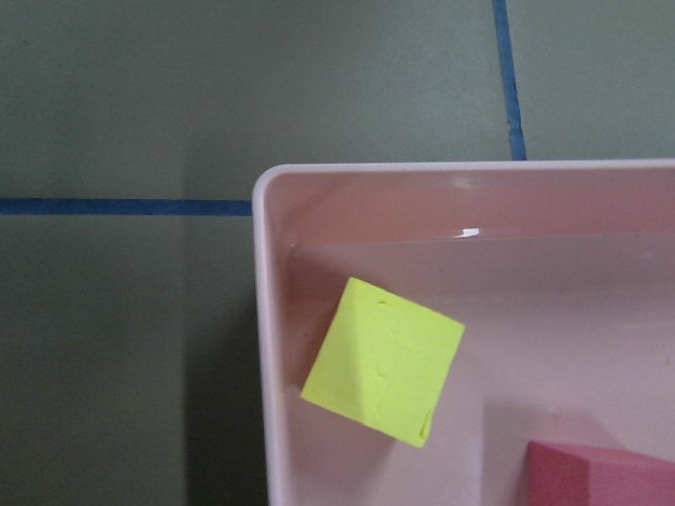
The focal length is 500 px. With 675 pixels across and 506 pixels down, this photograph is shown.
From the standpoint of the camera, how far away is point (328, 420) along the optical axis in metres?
0.285

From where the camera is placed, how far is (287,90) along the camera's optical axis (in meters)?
0.334

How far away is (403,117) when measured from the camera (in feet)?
1.103

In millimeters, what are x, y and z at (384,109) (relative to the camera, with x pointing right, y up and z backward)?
(32, 96, -337)

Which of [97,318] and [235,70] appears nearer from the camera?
[97,318]

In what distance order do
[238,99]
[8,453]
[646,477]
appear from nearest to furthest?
1. [646,477]
2. [8,453]
3. [238,99]

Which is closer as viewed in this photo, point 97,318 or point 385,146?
point 97,318

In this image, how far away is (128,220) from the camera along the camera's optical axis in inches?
12.01

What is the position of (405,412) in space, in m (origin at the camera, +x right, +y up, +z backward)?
(0.031, -0.074, -0.231)

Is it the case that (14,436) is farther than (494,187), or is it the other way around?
(14,436)

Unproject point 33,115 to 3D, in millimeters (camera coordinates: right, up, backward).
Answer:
(-191, 86, -315)

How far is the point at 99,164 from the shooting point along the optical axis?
0.312 m

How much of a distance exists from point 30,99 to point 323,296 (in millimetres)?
224

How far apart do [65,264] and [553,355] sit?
0.299 meters

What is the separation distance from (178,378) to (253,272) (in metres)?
0.074

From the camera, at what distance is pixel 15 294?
0.290 metres

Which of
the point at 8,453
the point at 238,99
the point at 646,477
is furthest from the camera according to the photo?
the point at 238,99

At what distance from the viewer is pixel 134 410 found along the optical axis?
0.923 feet

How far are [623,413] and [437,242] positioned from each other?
152 mm

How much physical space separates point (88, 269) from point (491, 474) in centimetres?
26.3

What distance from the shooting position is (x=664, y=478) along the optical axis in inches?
9.28

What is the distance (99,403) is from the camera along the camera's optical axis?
0.281 meters

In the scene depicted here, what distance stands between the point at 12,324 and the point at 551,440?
1.050 ft
